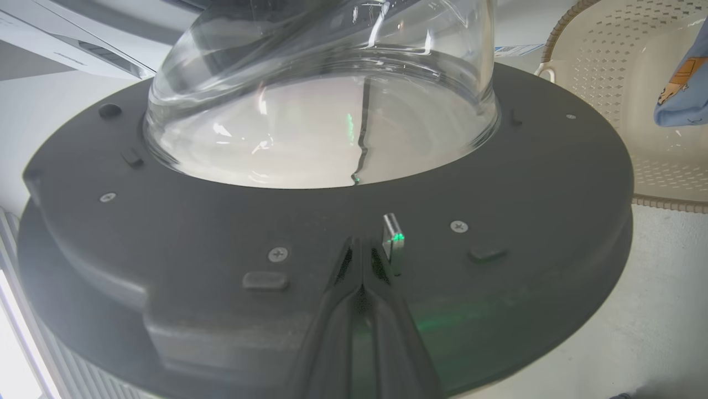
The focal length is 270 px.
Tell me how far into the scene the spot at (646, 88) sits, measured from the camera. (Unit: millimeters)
369 mm
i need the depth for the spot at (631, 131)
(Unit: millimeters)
394 mm
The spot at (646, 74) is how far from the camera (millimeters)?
364 mm
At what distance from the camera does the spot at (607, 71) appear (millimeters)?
375 mm
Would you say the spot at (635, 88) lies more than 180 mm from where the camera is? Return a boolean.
true
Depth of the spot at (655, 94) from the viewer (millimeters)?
362 mm
